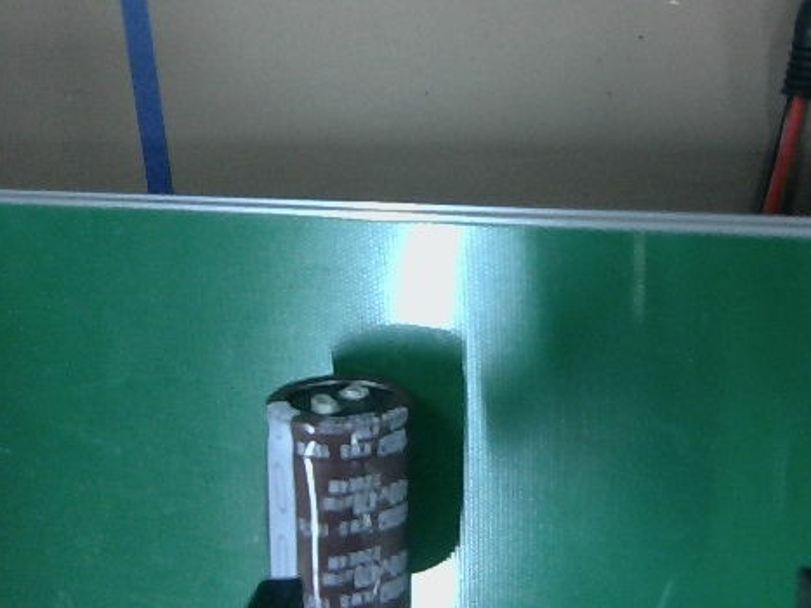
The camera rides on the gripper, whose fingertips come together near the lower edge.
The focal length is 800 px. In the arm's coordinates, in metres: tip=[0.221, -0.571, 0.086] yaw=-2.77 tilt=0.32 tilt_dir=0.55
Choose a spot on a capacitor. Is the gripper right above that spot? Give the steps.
Capacitor: at (336, 429)
Spot straight below the gripper: (564, 549)
Gap right in the image ≈ -0.040 m
Gap up in the image ≈ 0.032 m
Image right, in the arm's axes = (cos(yaw), sin(yaw)) = (cos(-2.77), sin(-2.77)) = (-0.932, -0.363)
Image up, in the arm's axes = (-sin(yaw), cos(yaw)) = (0.363, -0.932)
Move = gap right · image right + gap up · image up = -0.040 · (-0.932, -0.363) + 0.032 · (0.363, -0.932) = (0.049, -0.015) m
Goal = tip + move = (0.221, -0.571) + (0.049, -0.015) = (0.270, -0.586) m
Distance to move = √(0.049² + (-0.015)²) = 0.051 m
Lined up (within 0.02 m)? 0.051 ≥ 0.02, so no
